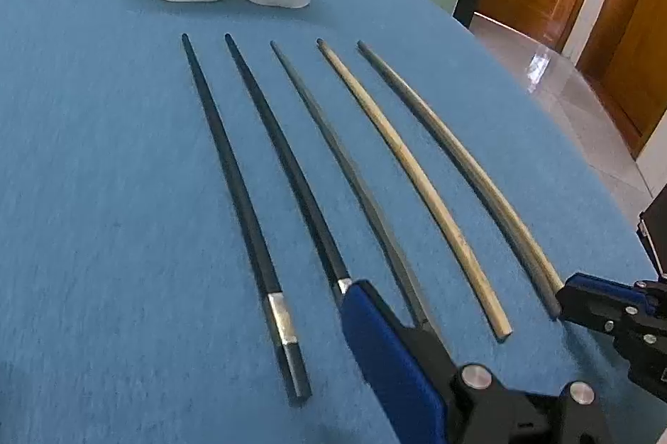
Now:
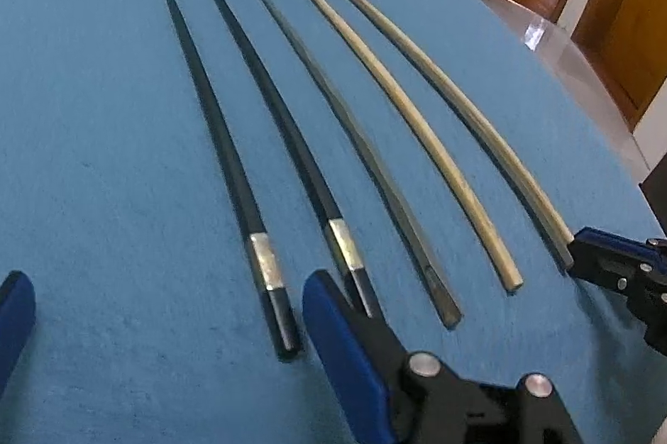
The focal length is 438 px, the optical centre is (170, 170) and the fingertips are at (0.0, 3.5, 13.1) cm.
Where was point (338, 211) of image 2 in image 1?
[346, 270]
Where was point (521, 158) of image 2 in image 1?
[516, 210]
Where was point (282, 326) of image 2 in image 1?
[295, 376]
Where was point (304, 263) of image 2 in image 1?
[313, 321]
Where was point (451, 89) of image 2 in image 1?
[454, 143]
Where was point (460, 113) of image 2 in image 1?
[461, 167]
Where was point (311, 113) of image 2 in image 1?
[322, 173]
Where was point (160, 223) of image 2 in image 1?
[178, 279]
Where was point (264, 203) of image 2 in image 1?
[279, 264]
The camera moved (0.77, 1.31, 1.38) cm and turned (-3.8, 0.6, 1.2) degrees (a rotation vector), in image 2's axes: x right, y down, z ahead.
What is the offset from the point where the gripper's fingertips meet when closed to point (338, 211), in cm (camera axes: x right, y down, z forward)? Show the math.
Match in image 1: (346, 270)
Lens distortion: too large to triangulate
Estimated depth ≈ 15.3 cm
Right of the camera ≈ 6.2 cm
Down from the camera ≈ 1.5 cm
Offset = (right, down, depth) - fingertips = (6.2, 1.5, 15.3) - (0.0, 3.5, 13.1) = (6.2, -2.0, 2.2) cm
Would closing now pinch that exact spot? no
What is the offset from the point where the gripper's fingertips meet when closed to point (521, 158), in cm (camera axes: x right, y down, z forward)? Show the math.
Match in image 1: (516, 210)
Lens distortion: too large to triangulate
Estimated depth ≈ 18.4 cm
Right of the camera ≈ 19.4 cm
Down from the camera ≈ -0.7 cm
Offset = (right, down, depth) - fingertips = (19.4, -0.7, 18.4) - (0.0, 3.5, 13.1) = (19.4, -4.2, 5.3) cm
Would closing now pinch that exact spot? no
